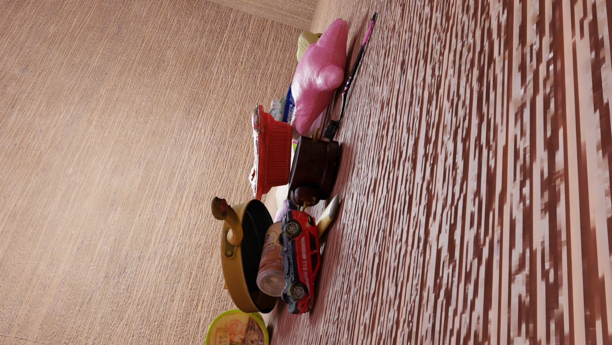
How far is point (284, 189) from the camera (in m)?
0.96
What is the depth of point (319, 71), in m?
0.73
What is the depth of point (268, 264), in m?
0.67
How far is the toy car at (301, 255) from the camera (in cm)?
51.4
